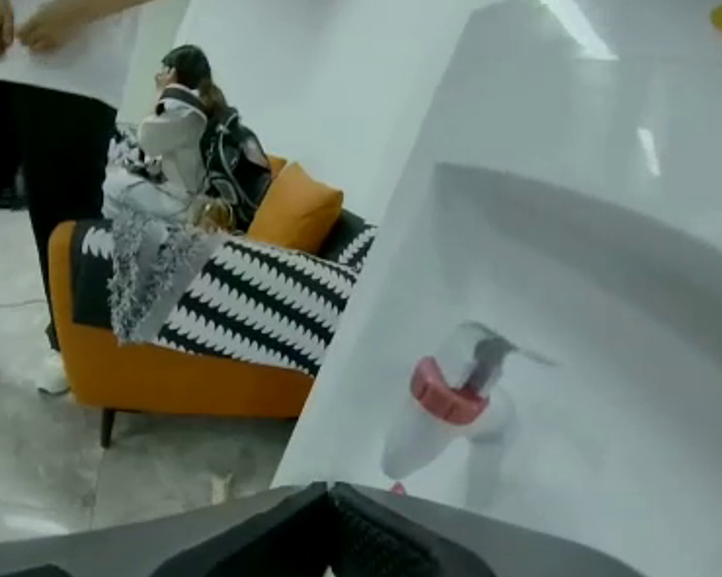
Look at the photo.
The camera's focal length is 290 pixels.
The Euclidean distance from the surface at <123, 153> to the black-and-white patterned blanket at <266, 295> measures 294.9 cm.
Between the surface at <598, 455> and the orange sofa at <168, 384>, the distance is 67.6 cm.
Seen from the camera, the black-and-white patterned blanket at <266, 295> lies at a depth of 51.4 cm.
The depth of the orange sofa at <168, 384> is 52.1 cm.
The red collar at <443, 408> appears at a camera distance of 7.6 cm.
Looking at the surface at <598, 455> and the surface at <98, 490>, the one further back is the surface at <98, 490>.
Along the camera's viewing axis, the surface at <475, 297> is 13.1 cm out.
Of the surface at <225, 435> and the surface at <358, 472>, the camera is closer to the surface at <358, 472>.
